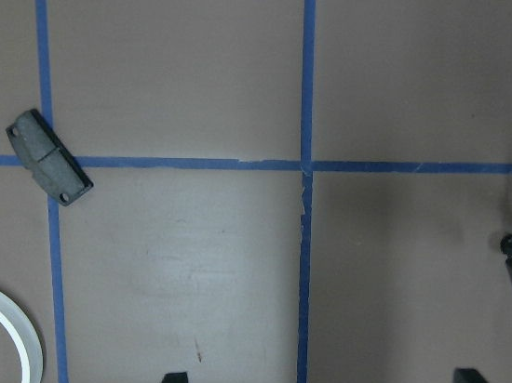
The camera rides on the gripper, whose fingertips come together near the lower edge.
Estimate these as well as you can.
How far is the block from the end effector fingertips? The straight-line distance between the gripper tips and the block is 34.6 centimeters.
